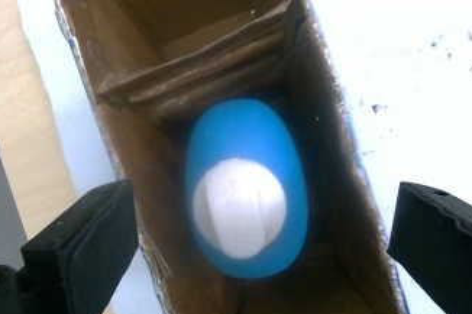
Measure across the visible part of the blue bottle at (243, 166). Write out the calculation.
True size: about 8.0 cm
Edge pixels: (239, 101), (252, 277)
Size in pixels = sqrt((252 - 239)^2 + (277 - 101)^2) = 176 px
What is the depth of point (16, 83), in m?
0.351
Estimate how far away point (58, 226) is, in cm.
6.9
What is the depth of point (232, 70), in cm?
18.5
